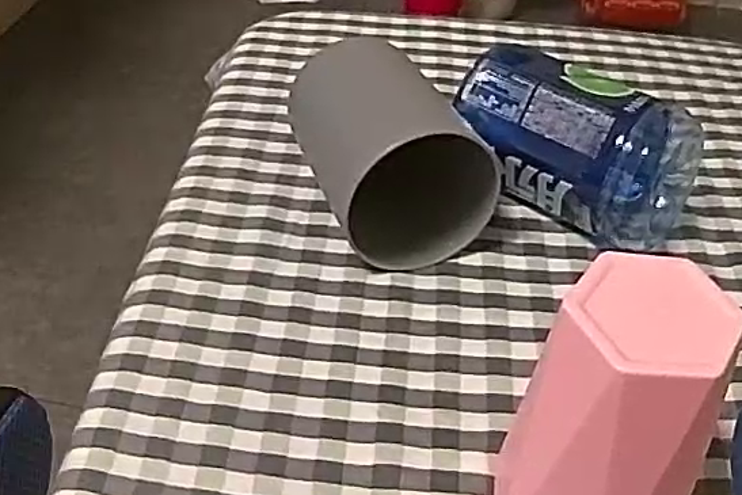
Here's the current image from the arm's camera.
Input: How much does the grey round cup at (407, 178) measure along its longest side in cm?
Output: 11.3cm
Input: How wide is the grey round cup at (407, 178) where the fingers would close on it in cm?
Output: 6.8cm
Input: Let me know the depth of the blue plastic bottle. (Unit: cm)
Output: 36.2cm
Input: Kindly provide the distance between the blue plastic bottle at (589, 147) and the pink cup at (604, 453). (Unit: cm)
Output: 17.5cm
